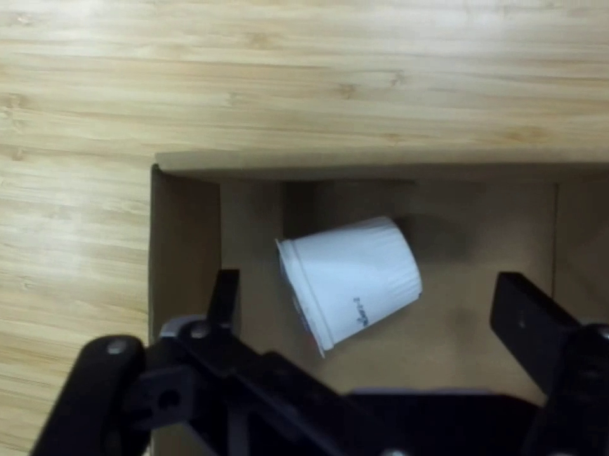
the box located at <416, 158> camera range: 13.3 centimeters
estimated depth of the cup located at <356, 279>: 16.9 centimeters
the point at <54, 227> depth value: 22.9 centimeters
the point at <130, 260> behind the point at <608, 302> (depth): 6.5 centimeters
